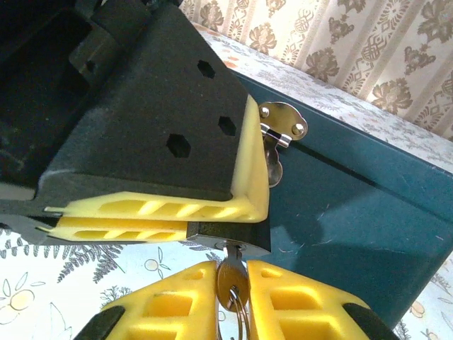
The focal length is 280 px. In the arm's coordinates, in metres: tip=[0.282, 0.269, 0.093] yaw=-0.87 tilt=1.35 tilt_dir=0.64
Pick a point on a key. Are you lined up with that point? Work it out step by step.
Key: pixel (233, 284)
Spot straight below the gripper: (232, 275)
Error right in the picture ≈ -0.001 m
Error up in the picture ≈ -0.008 m
Picture right, in the arm's axes = (cos(yaw), sin(yaw)) = (cos(-0.87), sin(-0.87)) = (0.645, -0.764)
Picture up, in the arm's axes = (-sin(yaw), cos(yaw)) = (0.764, 0.645)
Move = error right × picture right + error up × picture up = -0.001 × (0.645, -0.764) + (-0.008) × (0.764, 0.645) = (-0.007, -0.004) m
Goal = tip + move = (0.282, 0.269) + (-0.007, -0.004) = (0.275, 0.265) m
Length of the move = √((-0.007)² + (-0.004)²) = 0.008 m
Lined up (within 0.02 m)? 0.008 < 0.02, so yes
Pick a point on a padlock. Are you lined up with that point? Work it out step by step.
Padlock: pixel (230, 236)
Spot straight below the gripper: (232, 275)
Error right in the picture ≈ -0.004 m
Error up in the picture ≈ 0.005 m
Picture right, in the arm's axes = (cos(yaw), sin(yaw)) = (cos(-0.87), sin(-0.87)) = (0.645, -0.764)
Picture up, in the arm's axes = (-sin(yaw), cos(yaw)) = (0.764, 0.645)
Move = error right × picture right + error up × picture up = -0.004 × (0.645, -0.764) + 0.005 × (0.764, 0.645) = (0.001, 0.006) m
Goal = tip + move = (0.282, 0.269) + (0.001, 0.006) = (0.283, 0.275) m
Length of the move = √(0.001² + 0.006²) = 0.006 m
Lined up (within 0.02 m)? 0.006 < 0.02, so yes
